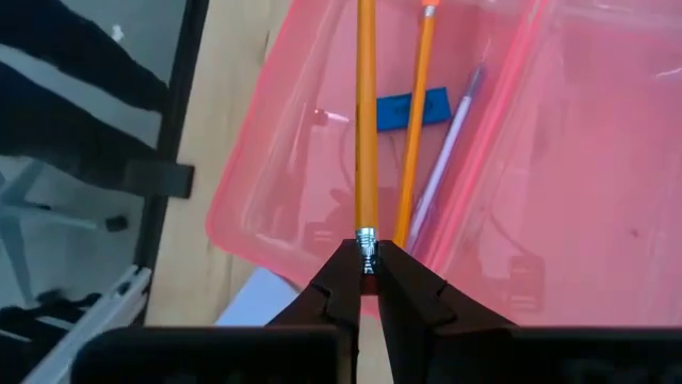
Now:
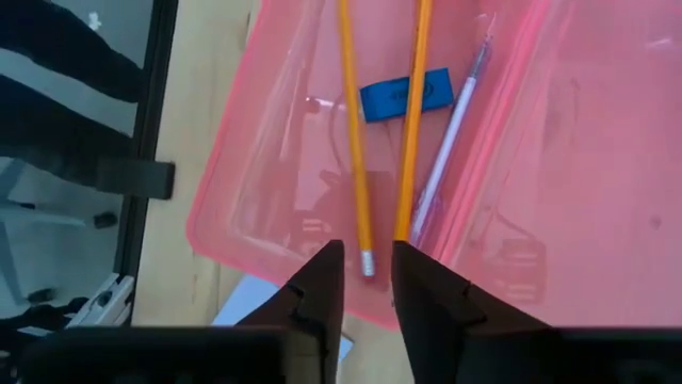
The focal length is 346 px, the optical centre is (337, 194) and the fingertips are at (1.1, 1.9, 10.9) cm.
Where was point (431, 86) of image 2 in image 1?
[430, 103]
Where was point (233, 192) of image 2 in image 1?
[248, 193]
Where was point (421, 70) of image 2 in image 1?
[422, 86]
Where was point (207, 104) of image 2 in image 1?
[226, 114]
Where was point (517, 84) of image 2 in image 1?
[508, 103]
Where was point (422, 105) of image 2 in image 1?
[423, 117]
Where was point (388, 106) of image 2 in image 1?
[391, 119]
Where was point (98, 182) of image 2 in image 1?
[124, 181]
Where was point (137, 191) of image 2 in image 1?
[159, 189]
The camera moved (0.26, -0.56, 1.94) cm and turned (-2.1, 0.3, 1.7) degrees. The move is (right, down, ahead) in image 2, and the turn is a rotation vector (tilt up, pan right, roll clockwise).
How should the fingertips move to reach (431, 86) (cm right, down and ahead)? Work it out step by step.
Match in image 1: (430, 103)
Lens distortion: small
Without the rotation = (430, 103) rotated by (2.1, -0.3, -1.7) degrees = (426, 87)
Parallax in x = 426 − 431 = -5 px, too small to triangulate
Estimated depth ≈ 19.1 cm
Right of the camera = (x − centre x) × depth / focal length = (431 − 337) × 19.1 / 346 = 5.2 cm
Down from the camera = (y − centre y) × depth / focal length = (86 − 194) × 19.1 / 346 = -6.0 cm
From the fingertips = (right, down, depth) − fingertips = (5.2, -6.0, 19.1) − (1.1, 1.9, 10.9) = (4.1, -7.9, 8.2) cm
If I closed now, would that point be between the fingertips? no
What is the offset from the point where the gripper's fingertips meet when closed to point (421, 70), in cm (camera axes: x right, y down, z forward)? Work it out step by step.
Match in image 1: (422, 86)
Lens distortion: small
Without the rotation = (422, 86) rotated by (2.1, -0.3, -1.7) degrees = (418, 70)
Parallax in x = 418 − 421 = -3 px, too small to triangulate
Estimated depth ≈ 18.8 cm
Right of the camera = (x − centre x) × depth / focal length = (421 − 337) × 18.8 / 346 = 4.6 cm
Down from the camera = (y − centre y) × depth / focal length = (70 − 194) × 18.8 / 346 = -6.7 cm
From the fingertips = (right, down, depth) − fingertips = (4.6, -6.7, 18.8) − (1.1, 1.9, 10.9) = (3.5, -8.6, 7.9) cm
If I closed now, would that point be between the fingertips? no
